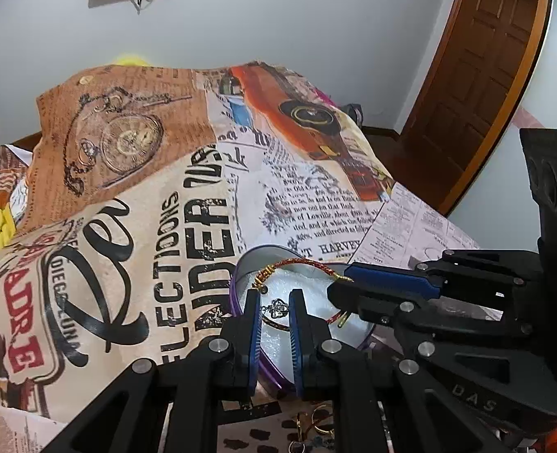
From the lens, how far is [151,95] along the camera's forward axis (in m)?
0.422

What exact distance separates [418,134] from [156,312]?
7.207 ft

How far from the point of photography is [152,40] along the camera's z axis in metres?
0.856

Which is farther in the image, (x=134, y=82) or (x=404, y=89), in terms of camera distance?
(x=404, y=89)

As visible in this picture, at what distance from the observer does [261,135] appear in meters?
0.385

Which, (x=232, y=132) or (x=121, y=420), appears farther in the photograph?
(x=232, y=132)

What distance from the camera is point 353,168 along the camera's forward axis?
33.6 centimetres

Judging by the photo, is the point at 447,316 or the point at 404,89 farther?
the point at 404,89

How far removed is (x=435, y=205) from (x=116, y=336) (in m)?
1.779

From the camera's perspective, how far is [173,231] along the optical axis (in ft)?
0.657

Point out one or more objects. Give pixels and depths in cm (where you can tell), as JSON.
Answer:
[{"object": "small silver crown pendant", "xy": [277, 308], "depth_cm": 15.2}, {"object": "wooden door", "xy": [476, 73]}, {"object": "purple heart-shaped box", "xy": [239, 294]}]

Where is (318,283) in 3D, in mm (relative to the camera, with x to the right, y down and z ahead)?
(28, 40, 173)

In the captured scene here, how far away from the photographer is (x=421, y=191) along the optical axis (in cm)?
153.7

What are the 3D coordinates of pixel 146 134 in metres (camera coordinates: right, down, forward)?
(-0.244, -0.173, 0.400)

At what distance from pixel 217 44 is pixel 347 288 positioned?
136.5cm

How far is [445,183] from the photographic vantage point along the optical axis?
159.8 centimetres

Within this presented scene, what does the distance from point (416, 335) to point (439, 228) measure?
242 mm

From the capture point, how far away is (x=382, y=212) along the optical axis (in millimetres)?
283
